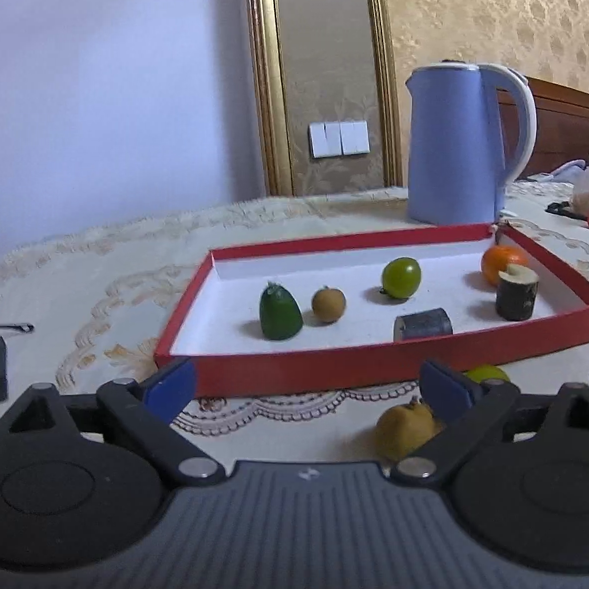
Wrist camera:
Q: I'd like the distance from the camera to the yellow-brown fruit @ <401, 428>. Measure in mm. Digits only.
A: 156
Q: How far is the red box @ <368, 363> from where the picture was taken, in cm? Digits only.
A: 20.3
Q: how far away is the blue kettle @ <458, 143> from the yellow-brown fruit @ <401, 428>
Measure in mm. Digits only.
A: 409
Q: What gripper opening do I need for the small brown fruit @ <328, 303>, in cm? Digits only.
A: 2.7
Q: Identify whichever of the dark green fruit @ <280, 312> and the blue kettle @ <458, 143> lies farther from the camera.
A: blue kettle
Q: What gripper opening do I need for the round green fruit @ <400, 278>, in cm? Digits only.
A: 3.4
